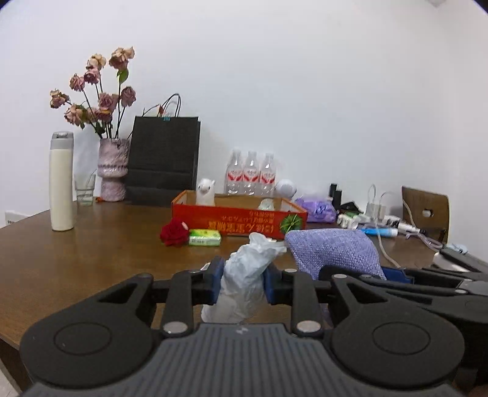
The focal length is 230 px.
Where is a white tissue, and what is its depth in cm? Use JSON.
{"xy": [241, 295], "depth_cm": 12.2}
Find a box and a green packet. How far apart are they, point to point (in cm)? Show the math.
Box: at (236, 215), depth ≈ 51.2 cm
Green packet: at (204, 237), depth ≈ 44.4 cm
Offset in the image plane ≈ 7.4 cm
Depth offset = 51.2 − 44.4 = 6.8 cm
Total distance = √(offset in the image plane² + depth offset²) = √(7.4² + 6.8²) = 10.0 cm
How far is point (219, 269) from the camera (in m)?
0.118
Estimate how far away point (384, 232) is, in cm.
62.1
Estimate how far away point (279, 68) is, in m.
0.819
